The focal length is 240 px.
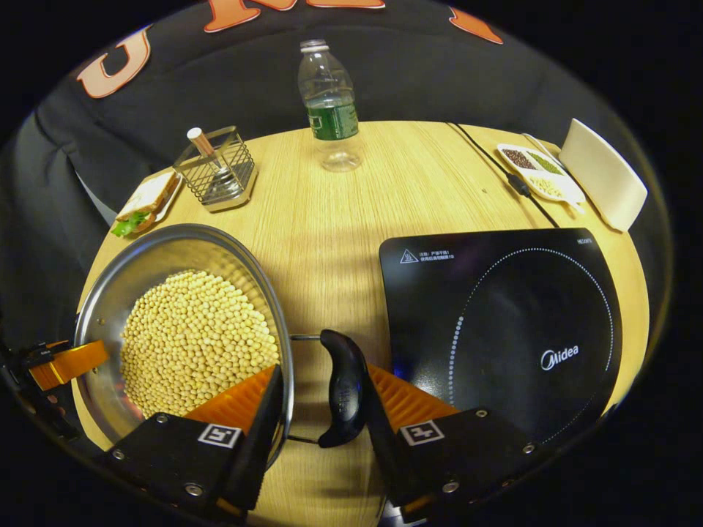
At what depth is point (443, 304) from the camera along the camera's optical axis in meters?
0.166

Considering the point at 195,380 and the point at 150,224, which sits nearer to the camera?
the point at 195,380

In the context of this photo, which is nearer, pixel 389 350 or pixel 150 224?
pixel 389 350

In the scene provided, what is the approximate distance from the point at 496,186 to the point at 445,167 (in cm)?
8.2

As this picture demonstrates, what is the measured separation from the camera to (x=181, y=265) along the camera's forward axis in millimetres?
186

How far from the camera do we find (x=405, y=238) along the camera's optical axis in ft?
0.657

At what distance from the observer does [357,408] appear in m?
0.098

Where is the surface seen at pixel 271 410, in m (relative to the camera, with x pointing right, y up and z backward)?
(-0.035, -0.080, -0.086)

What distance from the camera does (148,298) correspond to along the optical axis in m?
0.178

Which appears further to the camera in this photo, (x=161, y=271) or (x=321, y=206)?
(x=321, y=206)

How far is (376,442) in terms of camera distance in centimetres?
7.5

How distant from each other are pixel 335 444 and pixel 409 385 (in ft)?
0.183

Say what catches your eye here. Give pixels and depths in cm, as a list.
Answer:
- induction cooktop (505, 329): 14.9 cm

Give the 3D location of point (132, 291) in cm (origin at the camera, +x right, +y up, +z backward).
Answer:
(-23.5, -3.4, -16.8)

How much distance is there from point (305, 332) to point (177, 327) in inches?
4.94

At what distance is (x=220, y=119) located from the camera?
346mm

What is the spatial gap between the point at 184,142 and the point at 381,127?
44.3 cm

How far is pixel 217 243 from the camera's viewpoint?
153 mm
